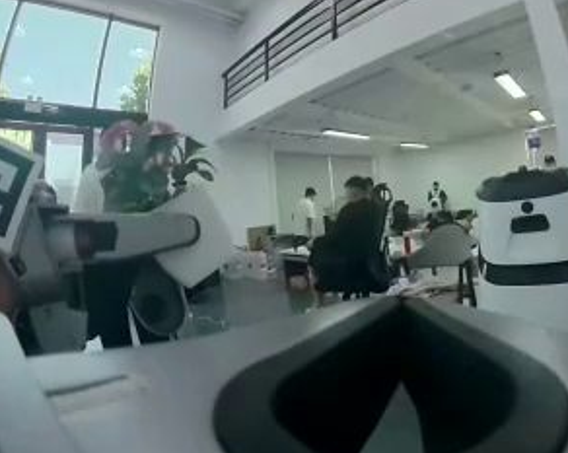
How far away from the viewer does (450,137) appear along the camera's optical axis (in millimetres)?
4313

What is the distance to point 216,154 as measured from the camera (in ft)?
17.29

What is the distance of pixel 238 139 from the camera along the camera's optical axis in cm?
540.3

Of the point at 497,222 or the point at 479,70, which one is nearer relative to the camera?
the point at 497,222

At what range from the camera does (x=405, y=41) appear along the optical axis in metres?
2.06

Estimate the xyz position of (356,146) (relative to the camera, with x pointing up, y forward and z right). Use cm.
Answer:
(159.0, 568.3, 140.8)

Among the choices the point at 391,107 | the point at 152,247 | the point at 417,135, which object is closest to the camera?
the point at 152,247

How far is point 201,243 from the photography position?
9.67 inches

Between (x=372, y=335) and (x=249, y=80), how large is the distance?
4.95 meters

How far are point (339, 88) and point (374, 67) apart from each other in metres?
0.88

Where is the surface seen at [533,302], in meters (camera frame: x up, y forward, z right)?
(-0.380, 0.929, 0.972)

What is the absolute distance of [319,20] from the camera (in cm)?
311.8

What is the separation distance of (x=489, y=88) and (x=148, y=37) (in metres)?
5.41

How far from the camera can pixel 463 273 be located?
1513 millimetres

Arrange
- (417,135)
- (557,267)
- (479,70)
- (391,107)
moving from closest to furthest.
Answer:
(557,267) → (479,70) → (391,107) → (417,135)

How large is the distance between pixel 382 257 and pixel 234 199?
12.363 ft

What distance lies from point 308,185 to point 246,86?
2.24 m

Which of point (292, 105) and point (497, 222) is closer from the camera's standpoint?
point (497, 222)

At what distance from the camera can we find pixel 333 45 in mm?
2797

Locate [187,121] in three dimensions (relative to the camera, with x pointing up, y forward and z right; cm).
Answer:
(164.7, 492.8, -166.9)

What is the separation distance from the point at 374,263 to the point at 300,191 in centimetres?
382.6

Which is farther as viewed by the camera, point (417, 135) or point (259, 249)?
point (259, 249)

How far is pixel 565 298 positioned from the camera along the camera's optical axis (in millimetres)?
841
